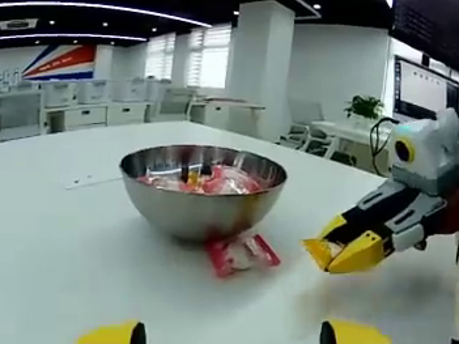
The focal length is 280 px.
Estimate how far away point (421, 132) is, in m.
0.21
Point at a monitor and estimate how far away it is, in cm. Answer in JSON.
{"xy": [424, 90], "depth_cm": 78.8}
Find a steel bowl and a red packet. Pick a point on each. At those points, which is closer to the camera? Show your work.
Steel bowl: pixel (186, 215), depth ≈ 25.6 cm
Red packet: pixel (243, 253), depth ≈ 28.5 cm
Depths: 25.6 < 28.5
Closer to the camera: steel bowl
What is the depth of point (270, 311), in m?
0.23
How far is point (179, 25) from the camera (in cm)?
546.9
